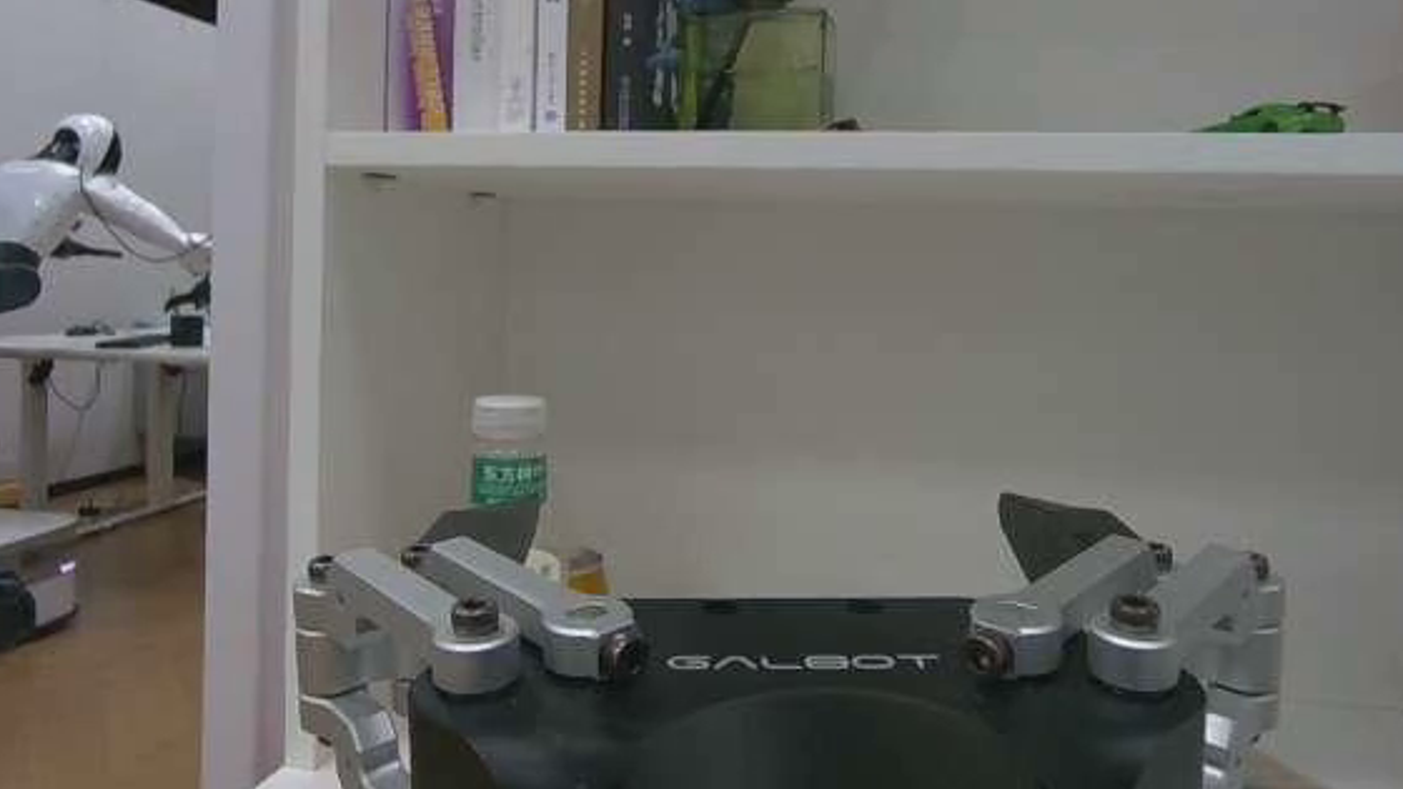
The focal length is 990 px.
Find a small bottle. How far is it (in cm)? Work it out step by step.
Location: (507, 422)
Edge pixels: (474, 450), (544, 450)
Span in the image = 544 − 474 = 70 px
Physical span ≈ 3.7 cm
Depth = focal length × physical span / span in the image = 990 × 3.7 / 70 = 52.3 cm
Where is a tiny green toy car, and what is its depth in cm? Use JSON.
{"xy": [1276, 116], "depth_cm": 48.5}
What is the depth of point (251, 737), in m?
0.807
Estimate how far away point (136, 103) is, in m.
4.357
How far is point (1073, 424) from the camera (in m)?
0.675
